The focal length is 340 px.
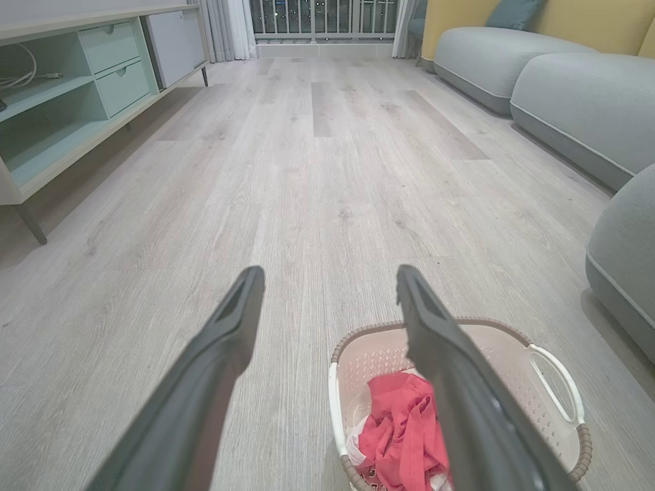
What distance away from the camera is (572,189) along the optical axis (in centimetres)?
114.9

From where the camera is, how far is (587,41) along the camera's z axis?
179.3 cm

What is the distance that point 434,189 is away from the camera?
1.17 meters

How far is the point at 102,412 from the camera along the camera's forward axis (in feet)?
1.89

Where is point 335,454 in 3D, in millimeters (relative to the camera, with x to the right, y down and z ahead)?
(11, 320, 512)

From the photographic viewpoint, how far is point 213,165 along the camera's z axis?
1356 mm

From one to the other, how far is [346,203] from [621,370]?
0.80 metres

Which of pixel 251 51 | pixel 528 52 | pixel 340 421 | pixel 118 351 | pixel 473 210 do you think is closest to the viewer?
pixel 340 421

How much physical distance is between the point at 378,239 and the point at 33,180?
3.053ft

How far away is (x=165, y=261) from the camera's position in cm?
88.5

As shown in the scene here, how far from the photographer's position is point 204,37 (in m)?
2.25

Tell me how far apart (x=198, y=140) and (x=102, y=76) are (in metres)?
0.47

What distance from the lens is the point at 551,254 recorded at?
86.4cm

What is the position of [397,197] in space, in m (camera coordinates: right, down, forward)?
(0.237, -0.166, 1.125)

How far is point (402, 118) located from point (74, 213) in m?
1.59

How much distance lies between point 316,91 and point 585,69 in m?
1.66

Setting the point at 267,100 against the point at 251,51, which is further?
the point at 251,51

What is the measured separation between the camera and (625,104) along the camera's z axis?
100.6 centimetres

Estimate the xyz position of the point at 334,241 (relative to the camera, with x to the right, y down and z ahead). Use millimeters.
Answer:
(19, -12, 935)

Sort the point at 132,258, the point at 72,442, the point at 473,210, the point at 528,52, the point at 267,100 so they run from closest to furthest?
the point at 72,442 < the point at 132,258 < the point at 473,210 < the point at 528,52 < the point at 267,100

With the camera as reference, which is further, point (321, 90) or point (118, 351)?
point (321, 90)

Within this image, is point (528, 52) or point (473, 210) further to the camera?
point (528, 52)

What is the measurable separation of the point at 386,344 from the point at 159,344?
18.15 inches
